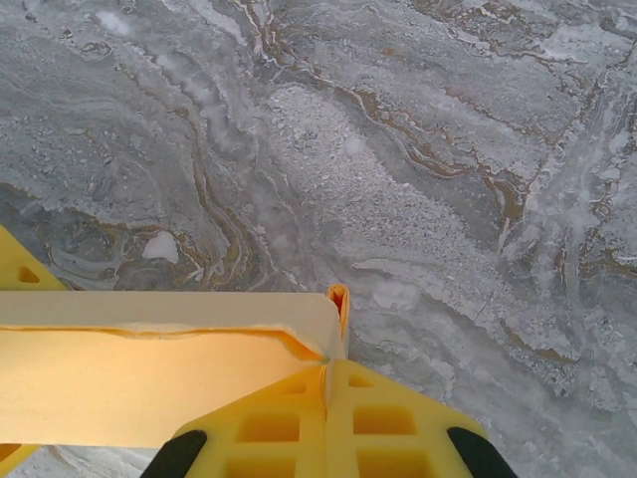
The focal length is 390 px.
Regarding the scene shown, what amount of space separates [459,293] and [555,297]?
50 mm

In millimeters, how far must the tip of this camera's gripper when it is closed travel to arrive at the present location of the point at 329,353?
8

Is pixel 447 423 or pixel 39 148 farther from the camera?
pixel 39 148

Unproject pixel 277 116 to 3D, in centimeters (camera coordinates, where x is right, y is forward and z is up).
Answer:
(-2.7, 24.5, 7.8)

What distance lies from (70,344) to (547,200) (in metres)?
0.23

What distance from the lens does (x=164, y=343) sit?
0.324 feet

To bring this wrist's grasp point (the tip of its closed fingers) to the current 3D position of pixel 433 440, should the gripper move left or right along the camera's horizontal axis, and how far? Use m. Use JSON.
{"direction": "right", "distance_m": 0.017}

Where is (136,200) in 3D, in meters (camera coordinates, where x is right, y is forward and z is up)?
(-0.110, 0.232, 0.023)

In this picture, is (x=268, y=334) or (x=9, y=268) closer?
(x=268, y=334)

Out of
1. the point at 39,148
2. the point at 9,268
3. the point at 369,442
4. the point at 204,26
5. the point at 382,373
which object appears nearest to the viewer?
the point at 369,442

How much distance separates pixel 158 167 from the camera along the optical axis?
9.39 inches

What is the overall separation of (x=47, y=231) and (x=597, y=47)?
1.185ft

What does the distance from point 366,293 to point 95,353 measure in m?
0.14

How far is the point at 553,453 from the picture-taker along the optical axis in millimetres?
179

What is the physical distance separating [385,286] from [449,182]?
7.2cm

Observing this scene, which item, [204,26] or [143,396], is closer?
[143,396]

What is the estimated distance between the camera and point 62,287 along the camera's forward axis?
5.29 inches

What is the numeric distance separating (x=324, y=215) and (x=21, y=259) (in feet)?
0.46

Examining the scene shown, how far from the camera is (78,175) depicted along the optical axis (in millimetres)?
240

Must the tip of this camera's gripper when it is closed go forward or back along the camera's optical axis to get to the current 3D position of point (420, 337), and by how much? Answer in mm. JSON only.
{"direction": "forward", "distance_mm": 106}

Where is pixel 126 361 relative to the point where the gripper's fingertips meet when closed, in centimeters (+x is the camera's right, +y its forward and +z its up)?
(-5.1, 0.6, 0.4)

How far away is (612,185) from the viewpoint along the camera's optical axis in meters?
0.22

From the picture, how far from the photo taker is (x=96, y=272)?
220 millimetres

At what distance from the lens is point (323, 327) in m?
0.10

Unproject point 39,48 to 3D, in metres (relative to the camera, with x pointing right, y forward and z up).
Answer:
(-0.200, 0.274, 0.136)

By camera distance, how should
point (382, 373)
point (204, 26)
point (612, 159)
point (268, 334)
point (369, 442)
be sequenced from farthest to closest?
point (204, 26) → point (612, 159) → point (382, 373) → point (268, 334) → point (369, 442)

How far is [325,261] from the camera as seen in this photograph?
0.21 m
